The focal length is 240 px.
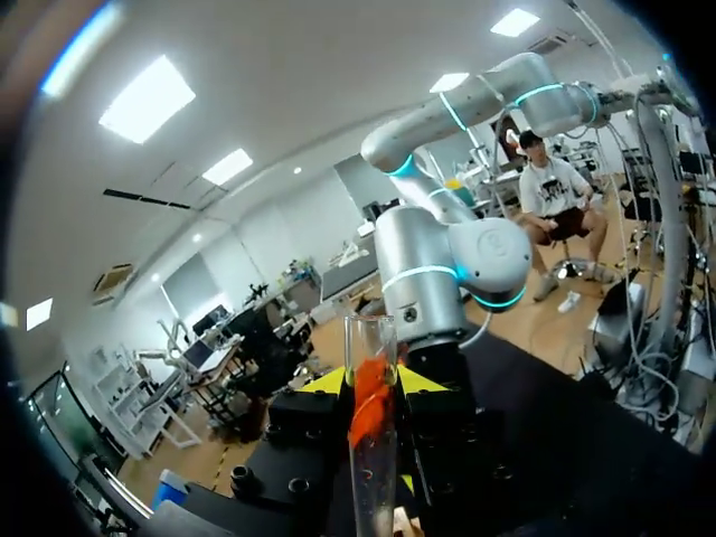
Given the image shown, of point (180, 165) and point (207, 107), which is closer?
point (207, 107)

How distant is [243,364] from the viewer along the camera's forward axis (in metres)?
2.60

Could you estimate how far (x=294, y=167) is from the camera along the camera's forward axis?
3.64 m

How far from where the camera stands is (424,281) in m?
0.28

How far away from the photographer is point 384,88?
2.48 meters

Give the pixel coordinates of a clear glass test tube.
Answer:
(371, 470)

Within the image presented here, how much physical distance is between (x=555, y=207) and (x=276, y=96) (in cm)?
260.3

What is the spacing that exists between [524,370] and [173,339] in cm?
329.9

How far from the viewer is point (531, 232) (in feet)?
5.04

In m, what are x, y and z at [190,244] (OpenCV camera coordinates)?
(-3.472, -0.697, 3.609)

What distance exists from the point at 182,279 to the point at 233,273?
1399 millimetres

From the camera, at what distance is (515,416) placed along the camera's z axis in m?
0.30

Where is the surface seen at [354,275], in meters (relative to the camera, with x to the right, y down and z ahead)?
(-0.131, -0.037, 1.937)

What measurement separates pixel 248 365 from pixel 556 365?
313.2cm

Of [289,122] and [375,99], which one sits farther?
[375,99]

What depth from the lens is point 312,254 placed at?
4891mm

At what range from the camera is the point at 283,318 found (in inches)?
152.47

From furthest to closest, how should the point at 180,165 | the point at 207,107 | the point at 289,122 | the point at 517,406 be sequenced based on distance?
1. the point at 289,122
2. the point at 180,165
3. the point at 207,107
4. the point at 517,406
